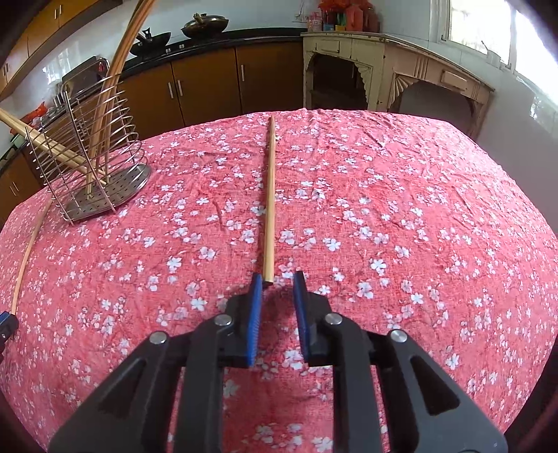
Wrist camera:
In this image, the depth of the point at (163, 211) is roughly 0.17 meters.
The estimated distance from the point at (302, 180) to the point at (163, 211) is 0.13 meters.
The vector from the point at (377, 346) to the point at (424, 209) has a length of 0.15 meters.
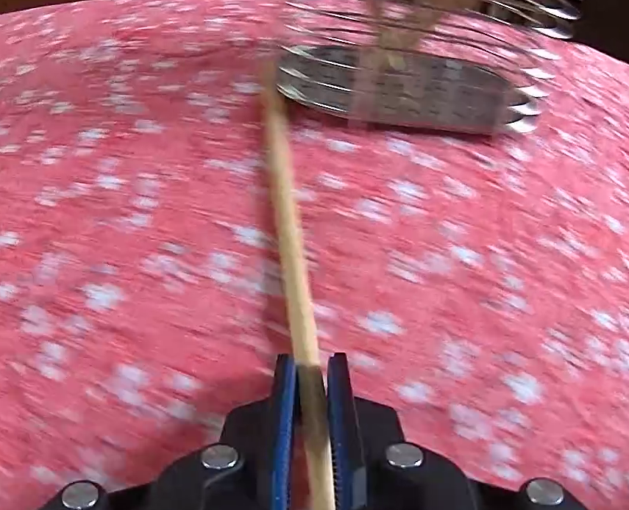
In this image, the depth of the point at (509, 131) is roughly 0.21 meters.
The estimated distance from the point at (509, 131) to the point at (278, 165) is 0.12 meters.
The vector from the point at (443, 312) to the point at (17, 187) has a length of 0.17 meters.
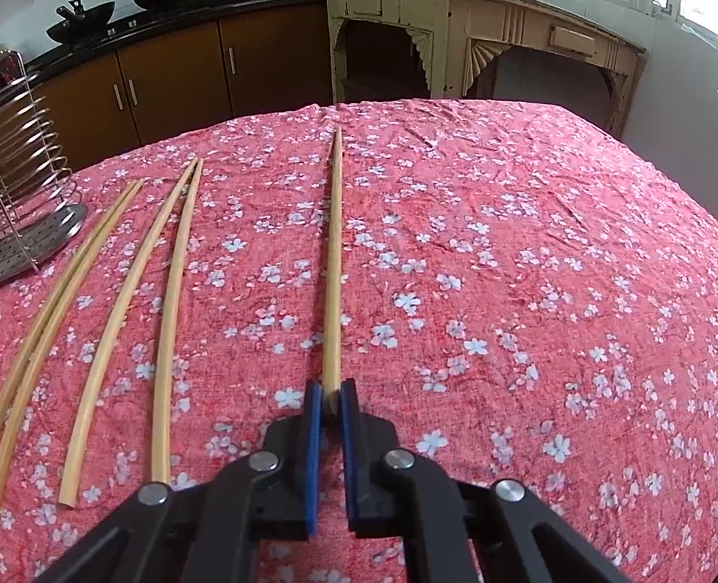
In this image, the depth of the point at (233, 47) is roughly 0.99 meters.
The estimated distance from the point at (513, 258) to the point at (233, 47) is 1.28 meters.
The vector from the point at (629, 347) to the point at (602, 269) has a length of 0.06 meters.
